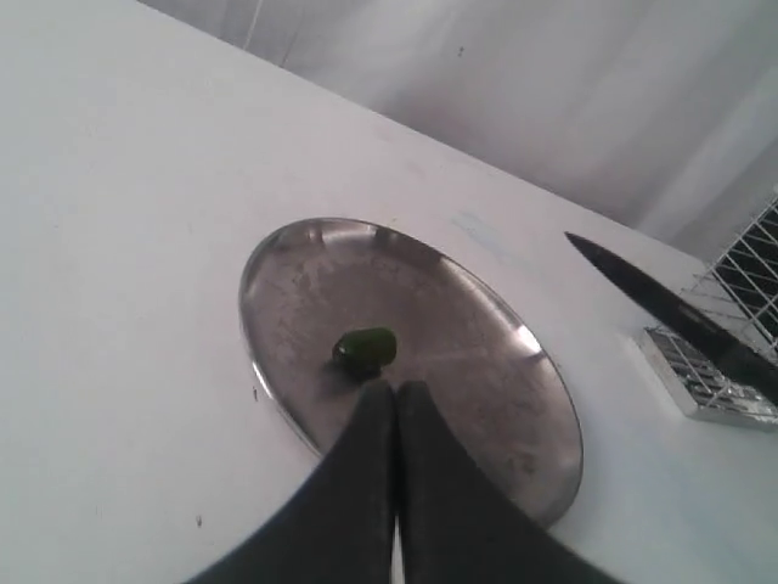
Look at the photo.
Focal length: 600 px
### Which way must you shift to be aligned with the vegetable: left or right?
Left.

